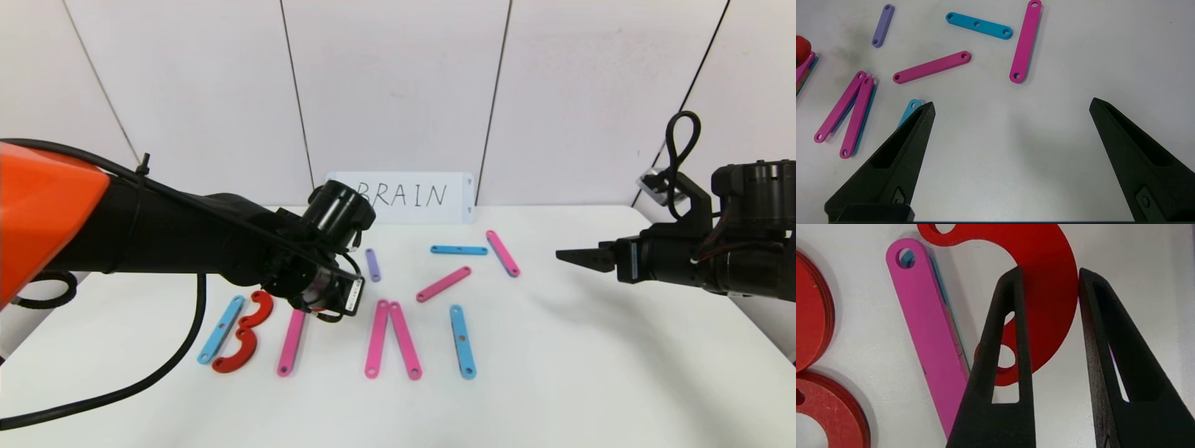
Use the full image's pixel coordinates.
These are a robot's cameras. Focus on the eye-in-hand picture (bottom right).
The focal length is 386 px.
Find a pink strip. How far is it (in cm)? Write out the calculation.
Pixel: (927, 324)
Endpoints: (913, 341), (954, 327)
Span in the image = √((954 - 913)² + (341 - 327)²) = 43 px
True span ≈ 2.2 cm
Distance = focal length × true span / span in the image = 386 × 2.2 / 43 = 19.7 cm
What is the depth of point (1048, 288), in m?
0.136
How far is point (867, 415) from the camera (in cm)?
20.7
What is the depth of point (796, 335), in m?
0.195
